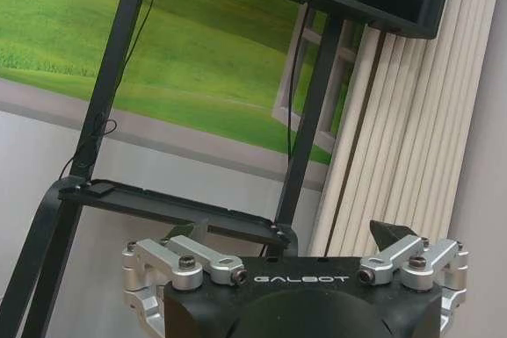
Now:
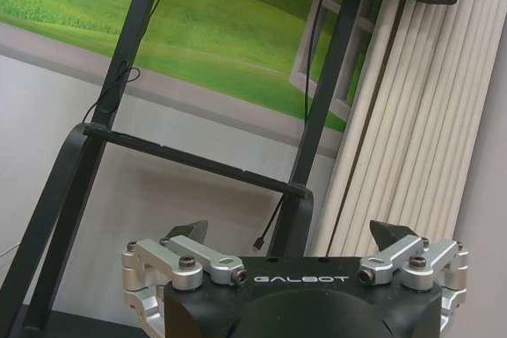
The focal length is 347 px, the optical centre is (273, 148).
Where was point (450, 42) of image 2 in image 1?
[432, 74]
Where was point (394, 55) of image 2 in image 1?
[375, 90]
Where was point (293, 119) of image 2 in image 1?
[276, 154]
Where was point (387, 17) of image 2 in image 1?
[368, 50]
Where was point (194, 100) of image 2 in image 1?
[176, 140]
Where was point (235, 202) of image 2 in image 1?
[222, 241]
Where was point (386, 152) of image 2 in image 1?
[370, 188]
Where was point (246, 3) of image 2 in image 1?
[225, 39]
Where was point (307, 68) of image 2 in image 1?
[289, 102]
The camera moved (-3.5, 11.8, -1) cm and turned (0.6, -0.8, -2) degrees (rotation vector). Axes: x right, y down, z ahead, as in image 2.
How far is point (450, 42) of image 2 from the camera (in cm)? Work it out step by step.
Same point in image 1: (432, 74)
Lens distortion: small
Without the rotation = (432, 74) rotated by (-0.6, 0.8, 2) degrees = (440, 83)
Parallax in y = 83 − 42 = 41 px
Pixels from centre = 83 − 148 = -65 px
Depth = (focal length × move down − pixels from centre × move ahead) ÷ parallax = (347 × 11.8 − (-65) × (-1)) ÷ 41 = (4094.6 − 65) ÷ 41 = 4029.6 ÷ 41 = 98.3 cm
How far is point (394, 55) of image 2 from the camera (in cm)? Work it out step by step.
Same point in image 1: (375, 90)
Lens distortion: small
Without the rotation = (375, 90) rotated by (-0.6, 0.8, 2) degrees = (382, 97)
Parallax in y = 97 − 55 = 42 px
Pixels from centre = 97 − 148 = -51 px
Depth = (focal length × move down − pixels from centre × move ahead) ÷ parallax = (347 × 11.8 − (-51) × (-1)) ÷ 42 = (4094.6 − 51) ÷ 42 = 4043.6 ÷ 42 = 96.3 cm
